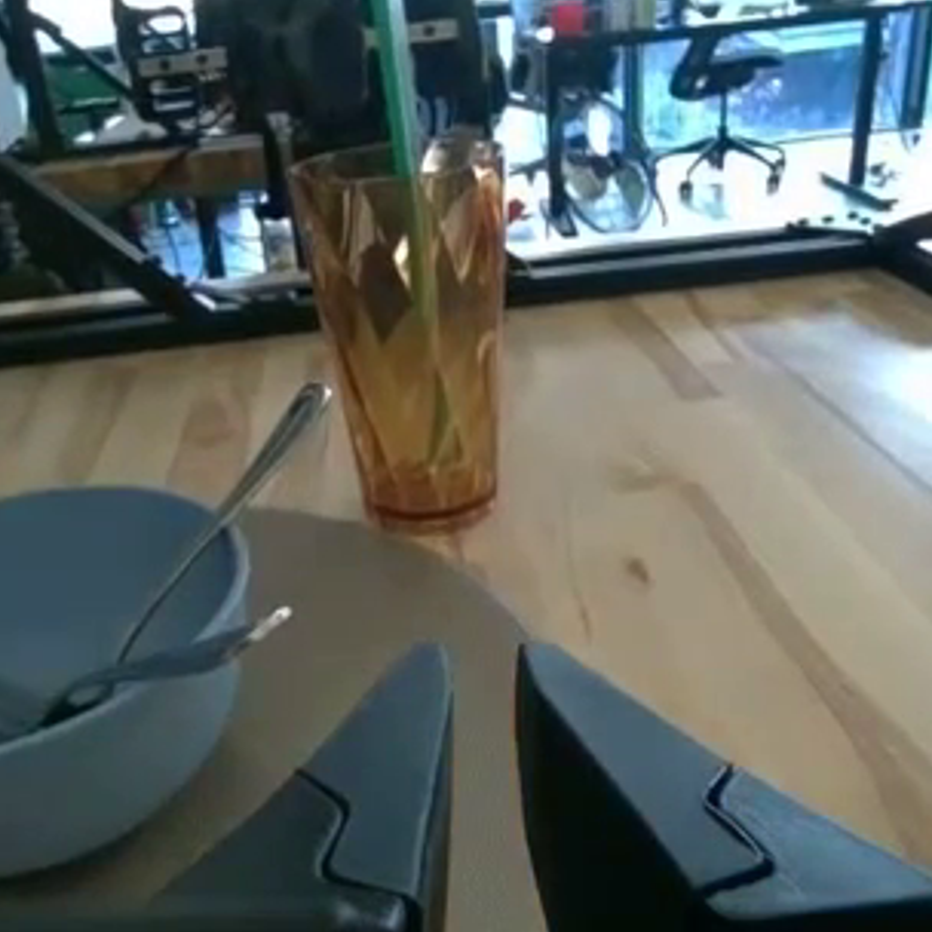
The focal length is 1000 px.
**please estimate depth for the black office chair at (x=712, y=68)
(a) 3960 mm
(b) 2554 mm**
a

